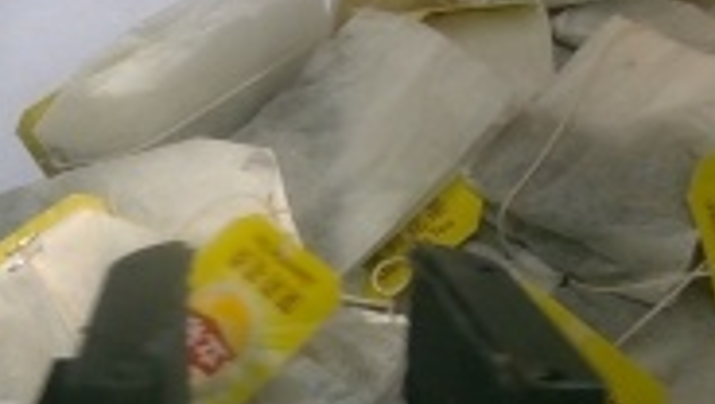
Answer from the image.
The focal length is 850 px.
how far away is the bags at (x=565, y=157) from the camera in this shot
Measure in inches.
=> 6
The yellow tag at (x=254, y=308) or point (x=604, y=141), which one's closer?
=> yellow tag at (x=254, y=308)
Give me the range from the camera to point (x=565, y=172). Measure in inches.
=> 5
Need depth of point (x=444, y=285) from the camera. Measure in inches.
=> 4
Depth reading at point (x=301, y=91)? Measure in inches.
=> 6
